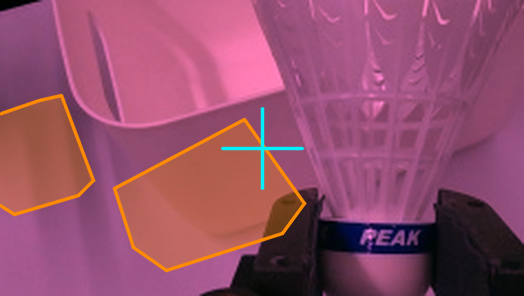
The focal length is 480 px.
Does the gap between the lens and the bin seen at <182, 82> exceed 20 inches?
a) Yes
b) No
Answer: b) No
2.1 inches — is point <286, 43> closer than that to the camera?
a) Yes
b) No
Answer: b) No
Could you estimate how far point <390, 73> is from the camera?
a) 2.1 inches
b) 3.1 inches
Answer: b) 3.1 inches
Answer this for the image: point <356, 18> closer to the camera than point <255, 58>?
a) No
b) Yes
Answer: b) Yes
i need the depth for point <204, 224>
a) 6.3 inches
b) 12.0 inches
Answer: b) 12.0 inches
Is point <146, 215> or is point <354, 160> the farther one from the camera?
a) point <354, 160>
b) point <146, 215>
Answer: b) point <146, 215>
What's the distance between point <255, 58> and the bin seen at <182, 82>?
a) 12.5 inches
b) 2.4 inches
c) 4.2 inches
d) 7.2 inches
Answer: b) 2.4 inches
